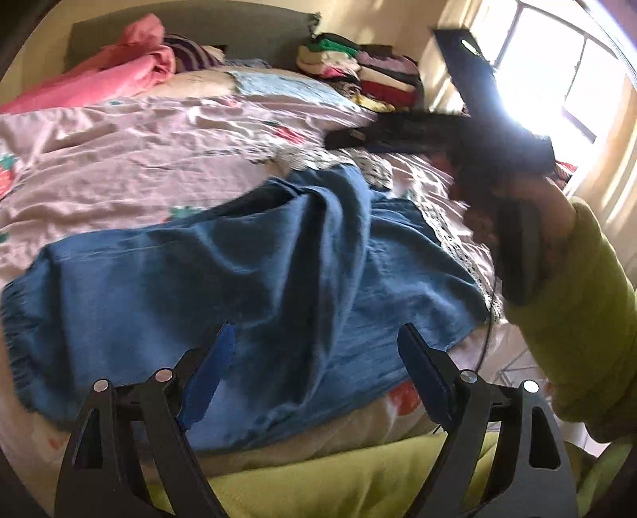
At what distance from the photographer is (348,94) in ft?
4.559

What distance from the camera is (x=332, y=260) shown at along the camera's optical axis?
199mm

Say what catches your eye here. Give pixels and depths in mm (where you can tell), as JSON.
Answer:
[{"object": "window", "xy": [557, 79]}, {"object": "blue denim pants", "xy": [255, 271], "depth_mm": 166}]

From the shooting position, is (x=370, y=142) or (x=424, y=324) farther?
(x=424, y=324)

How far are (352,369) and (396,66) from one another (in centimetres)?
213.2

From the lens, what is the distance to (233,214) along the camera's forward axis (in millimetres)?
211

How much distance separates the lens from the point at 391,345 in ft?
0.598

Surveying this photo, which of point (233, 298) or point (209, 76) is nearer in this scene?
point (233, 298)

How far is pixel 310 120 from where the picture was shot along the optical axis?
0.473 metres

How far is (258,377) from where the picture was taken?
137 mm

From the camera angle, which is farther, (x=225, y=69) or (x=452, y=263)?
(x=225, y=69)

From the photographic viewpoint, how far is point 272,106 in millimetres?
537

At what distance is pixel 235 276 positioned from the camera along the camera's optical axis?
0.161 meters

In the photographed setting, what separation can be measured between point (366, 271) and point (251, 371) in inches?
5.04

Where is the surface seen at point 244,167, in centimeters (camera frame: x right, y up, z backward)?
(-9.1, 12.0, -28.6)

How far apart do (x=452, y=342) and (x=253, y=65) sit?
1967 mm

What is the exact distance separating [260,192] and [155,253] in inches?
4.32

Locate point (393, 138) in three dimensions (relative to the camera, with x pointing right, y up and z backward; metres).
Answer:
(0.050, 0.081, -0.139)
